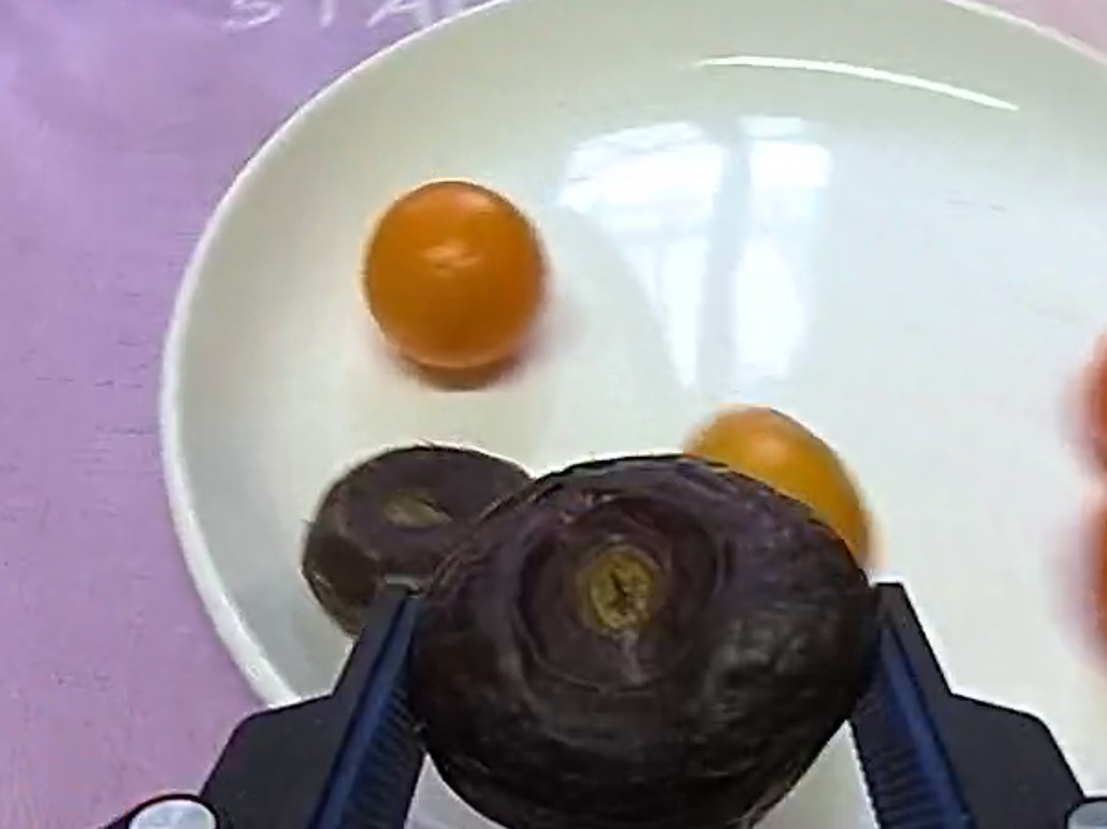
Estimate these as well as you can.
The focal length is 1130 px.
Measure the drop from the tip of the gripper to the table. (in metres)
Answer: about 0.064 meters
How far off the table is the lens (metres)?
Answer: about 0.186 meters
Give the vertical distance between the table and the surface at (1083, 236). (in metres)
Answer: about 0.000 meters
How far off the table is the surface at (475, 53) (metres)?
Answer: about 0.019 meters
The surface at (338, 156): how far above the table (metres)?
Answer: about 0.018 meters
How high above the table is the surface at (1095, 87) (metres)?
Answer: about 0.023 meters
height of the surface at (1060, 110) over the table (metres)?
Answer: about 0.016 meters
